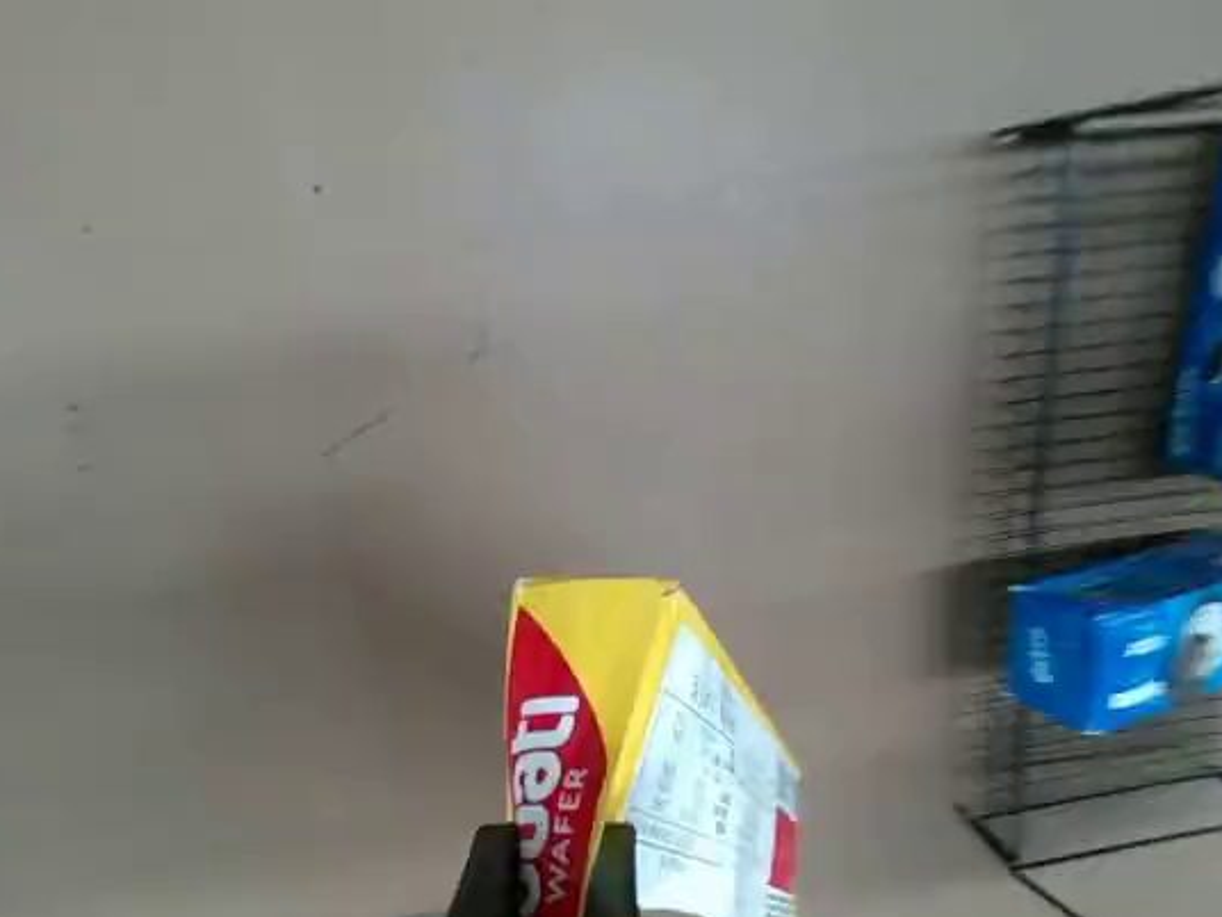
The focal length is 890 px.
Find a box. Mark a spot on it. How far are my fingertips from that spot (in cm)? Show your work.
Where the fingertips would meet: at (561, 861), depth ≈ 15.6 cm
Box: at (1131, 637), depth ≈ 41.1 cm
Forward = object depth - fingertip depth = 41.1 - 15.6 = 25.5 cm
Right of the fingertips ≈ 25.3 cm
Down from the fingertips ≈ -1.4 cm
Distance = √(forward² + right² + down²) = √(25.5² + 25.3² + (-1.4)²) = 35.9 cm
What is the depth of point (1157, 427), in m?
0.488
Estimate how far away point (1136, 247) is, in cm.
45.2
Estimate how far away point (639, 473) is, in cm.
45.8
